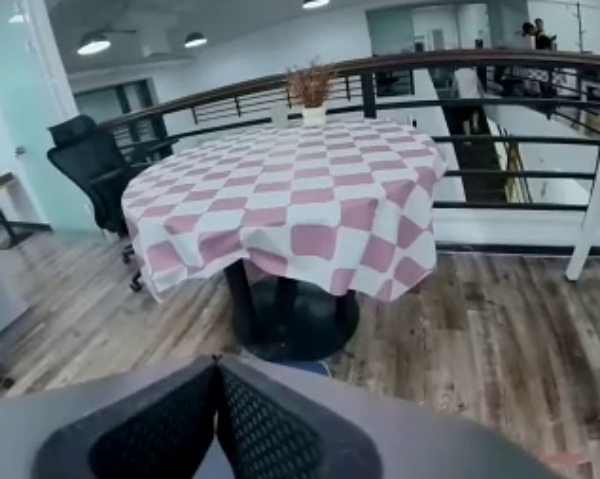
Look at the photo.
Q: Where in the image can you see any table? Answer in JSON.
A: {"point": [286, 201]}
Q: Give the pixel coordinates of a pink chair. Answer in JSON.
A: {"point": null}
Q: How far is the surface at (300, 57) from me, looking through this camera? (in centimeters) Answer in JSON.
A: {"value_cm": 501}
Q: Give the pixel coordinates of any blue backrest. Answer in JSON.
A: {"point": null}
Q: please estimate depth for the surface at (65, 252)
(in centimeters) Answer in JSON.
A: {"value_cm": 200}
